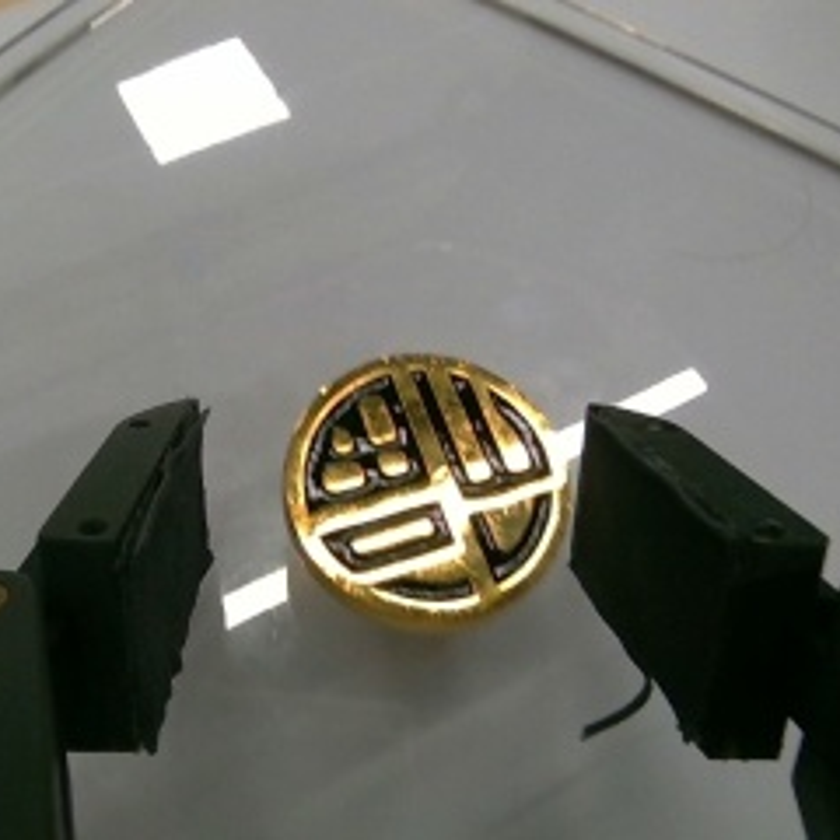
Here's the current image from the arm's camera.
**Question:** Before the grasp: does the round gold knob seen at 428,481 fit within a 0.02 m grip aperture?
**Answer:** nope

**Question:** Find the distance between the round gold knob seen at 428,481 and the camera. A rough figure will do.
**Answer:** 0.09 m

